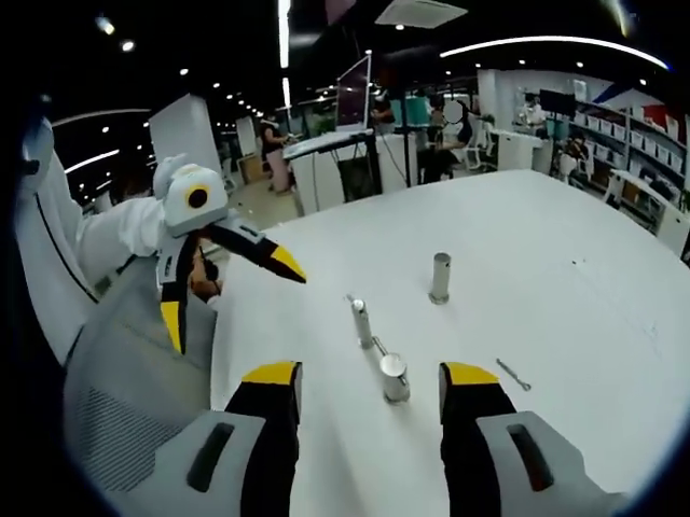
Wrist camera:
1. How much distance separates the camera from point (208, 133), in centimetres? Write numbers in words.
Three hundred thirty-five centimetres
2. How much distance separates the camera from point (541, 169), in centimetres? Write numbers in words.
Two hundred forty-four centimetres
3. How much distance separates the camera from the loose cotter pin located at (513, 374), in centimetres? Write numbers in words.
Seventeen centimetres
